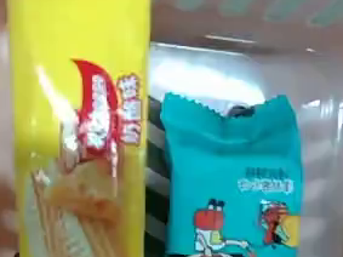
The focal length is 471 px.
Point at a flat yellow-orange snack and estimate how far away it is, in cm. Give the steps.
Location: (83, 178)
Edges: (15, 186), (144, 186)
Size in the image = 144 - 15 = 129 px
True size ≈ 2.7 cm
Depth = focal length × true size / size in the image = 471 × 2.7 / 129 = 9.9 cm
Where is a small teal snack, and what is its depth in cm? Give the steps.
Location: (232, 224)
Edges: (169, 222), (300, 222)
Size in the image = 300 - 169 = 131 px
True size ≈ 4.6 cm
Depth = focal length × true size / size in the image = 471 × 4.6 / 131 = 16.5 cm
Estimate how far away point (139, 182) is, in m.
0.096
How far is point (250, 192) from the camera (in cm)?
16.4
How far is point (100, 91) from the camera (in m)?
0.091
